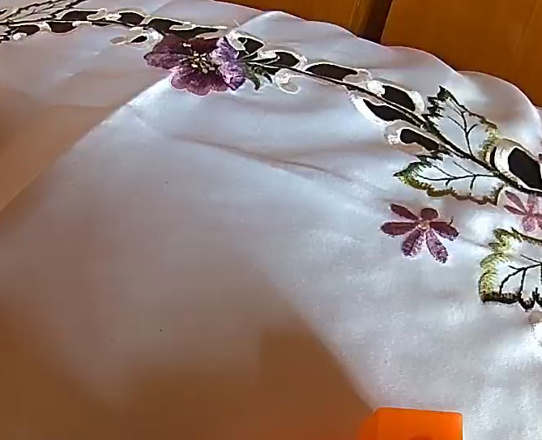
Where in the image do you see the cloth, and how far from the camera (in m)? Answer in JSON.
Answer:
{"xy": [165, 268], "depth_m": 0.150}

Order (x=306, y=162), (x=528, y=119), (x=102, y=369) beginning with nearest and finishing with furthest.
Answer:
1. (x=102, y=369)
2. (x=306, y=162)
3. (x=528, y=119)

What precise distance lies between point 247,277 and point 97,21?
207 millimetres

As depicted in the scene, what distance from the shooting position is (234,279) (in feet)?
0.495

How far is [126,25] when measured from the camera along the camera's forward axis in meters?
0.267

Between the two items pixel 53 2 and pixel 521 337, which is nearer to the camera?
pixel 521 337

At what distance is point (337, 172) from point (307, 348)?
3.14 inches

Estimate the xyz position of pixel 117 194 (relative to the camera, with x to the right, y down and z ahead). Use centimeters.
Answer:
(-5.3, -1.1, 16.9)

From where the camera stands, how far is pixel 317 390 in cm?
12.9

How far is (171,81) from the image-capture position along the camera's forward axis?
222mm

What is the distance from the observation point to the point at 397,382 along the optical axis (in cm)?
13.3

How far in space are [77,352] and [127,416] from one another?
24mm

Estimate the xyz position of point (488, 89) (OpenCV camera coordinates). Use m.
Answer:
(0.123, -0.083, 0.269)

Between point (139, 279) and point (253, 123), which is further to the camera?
point (253, 123)

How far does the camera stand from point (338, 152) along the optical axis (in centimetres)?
20.1

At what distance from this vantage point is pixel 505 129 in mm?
239

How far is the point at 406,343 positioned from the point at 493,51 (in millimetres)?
268

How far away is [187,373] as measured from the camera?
127mm
